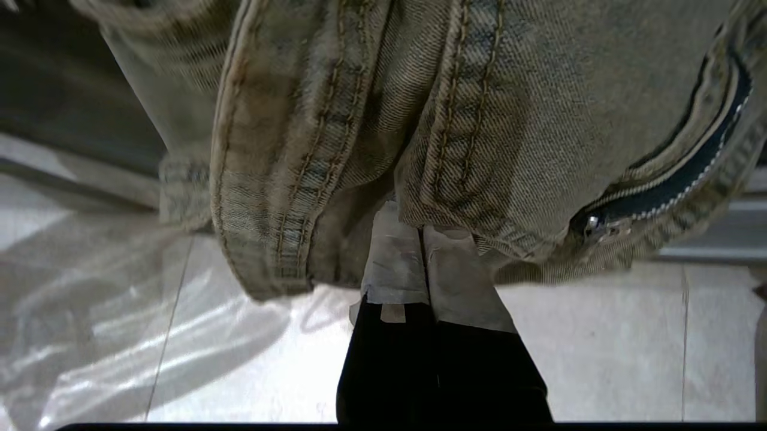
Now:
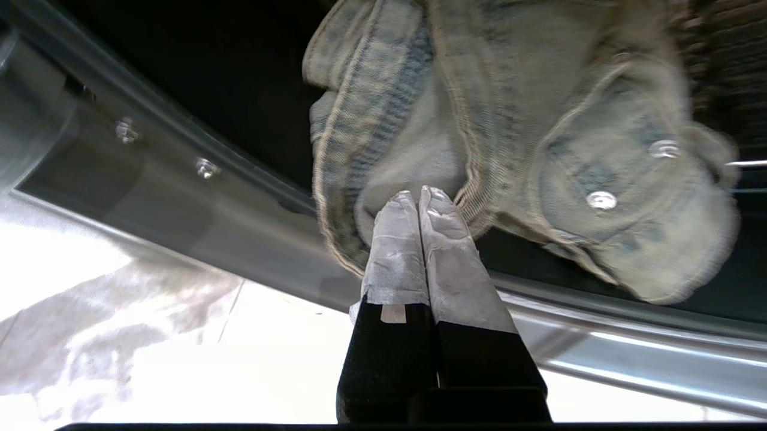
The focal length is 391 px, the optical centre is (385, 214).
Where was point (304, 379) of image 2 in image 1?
[277, 313]
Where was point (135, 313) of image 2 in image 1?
[84, 270]
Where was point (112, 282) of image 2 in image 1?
[51, 240]
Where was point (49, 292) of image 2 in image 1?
out of view
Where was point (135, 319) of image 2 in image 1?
[85, 276]
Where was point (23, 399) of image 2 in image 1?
out of view
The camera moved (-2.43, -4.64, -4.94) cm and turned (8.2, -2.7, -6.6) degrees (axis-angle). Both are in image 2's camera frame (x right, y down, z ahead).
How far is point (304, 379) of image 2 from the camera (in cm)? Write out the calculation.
In image 1: (277, 313)
Lens distortion: small
Without the rotation = (277, 313) rotated by (-8.2, 2.7, 6.6) degrees = (278, 361)
Shift in x = 278 - 304 = -26 px
Pixels from centre = 278 - 385 = -107 px
Depth = (focal length * move right - pixels from centre * move ahead) / shift = (391 * (-2.43) - (-107) * (-4.94)) / (-26) = (-950.13 - 528.58) / (-26) = -1478.71 / (-26) = 56.9 cm
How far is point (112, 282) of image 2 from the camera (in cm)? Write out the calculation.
In image 1: (51, 240)
Lens distortion: small
Without the rotation = (51, 240) rotated by (-8.2, 2.7, 6.6) degrees = (74, 258)
Shift in x = 74 - 112 = -38 px
Pixels from centre = 74 - 385 = -311 px
Depth = (focal length * move right - pixels from centre * move ahead) / shift = (391 * (-2.43) - (-311) * (-4.94)) / (-38) = (-950.13 - 1536.34) / (-38) = -2486.47 / (-38) = 65.4 cm
